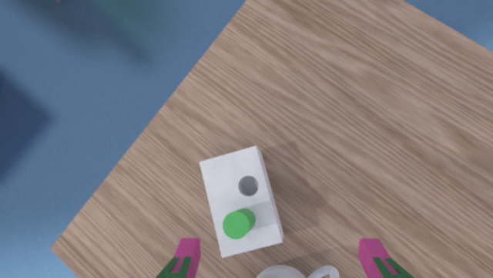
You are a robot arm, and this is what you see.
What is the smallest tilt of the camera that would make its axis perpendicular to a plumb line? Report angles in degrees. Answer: 78 deg
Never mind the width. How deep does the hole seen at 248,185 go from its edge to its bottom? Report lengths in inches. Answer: 1.1 inches
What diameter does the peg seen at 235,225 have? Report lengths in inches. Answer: 1.1 inches
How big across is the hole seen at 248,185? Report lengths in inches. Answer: 1.0 inches
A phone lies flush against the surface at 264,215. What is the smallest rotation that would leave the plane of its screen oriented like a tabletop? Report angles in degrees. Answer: 0 deg
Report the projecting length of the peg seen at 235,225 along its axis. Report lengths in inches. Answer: 2.5 inches
